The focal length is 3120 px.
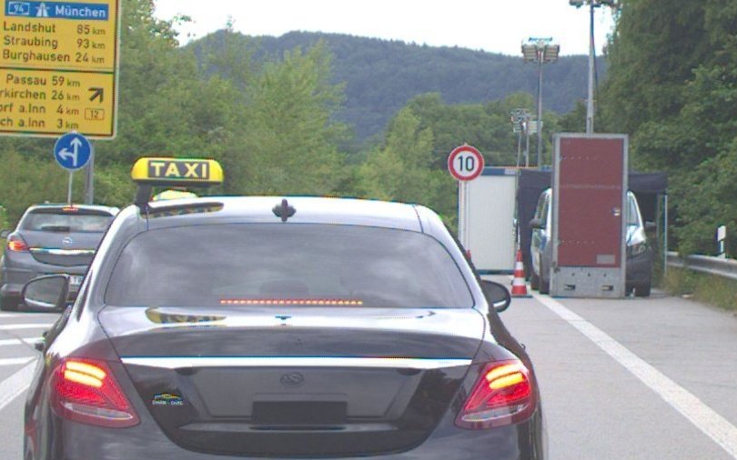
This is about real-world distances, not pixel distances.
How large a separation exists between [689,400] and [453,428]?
13.3 meters

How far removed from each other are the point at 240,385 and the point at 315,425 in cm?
61

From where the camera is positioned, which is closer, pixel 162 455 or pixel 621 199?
pixel 162 455

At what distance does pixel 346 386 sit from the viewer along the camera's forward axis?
1016 centimetres

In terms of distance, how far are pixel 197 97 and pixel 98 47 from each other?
32.3ft

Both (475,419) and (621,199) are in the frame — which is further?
(621,199)

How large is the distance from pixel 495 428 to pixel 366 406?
0.43 meters

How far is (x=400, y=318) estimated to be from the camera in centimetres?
1004

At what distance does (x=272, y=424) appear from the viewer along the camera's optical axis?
10265mm

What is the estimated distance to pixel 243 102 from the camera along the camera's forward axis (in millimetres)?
72907

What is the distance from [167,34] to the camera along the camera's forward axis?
246ft

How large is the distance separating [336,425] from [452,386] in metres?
0.41

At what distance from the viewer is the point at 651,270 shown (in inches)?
2012

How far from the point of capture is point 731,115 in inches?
2646

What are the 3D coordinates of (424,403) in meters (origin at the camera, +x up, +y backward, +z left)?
(-0.56, -10.15, -0.18)

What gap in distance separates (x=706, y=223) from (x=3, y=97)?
46.2 ft

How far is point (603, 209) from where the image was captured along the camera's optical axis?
51.1 m

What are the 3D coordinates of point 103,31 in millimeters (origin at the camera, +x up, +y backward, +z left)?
(3898, -61535, 5225)

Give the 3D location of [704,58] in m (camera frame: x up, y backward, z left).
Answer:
(3.85, -70.18, -7.59)

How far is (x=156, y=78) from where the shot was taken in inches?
2942
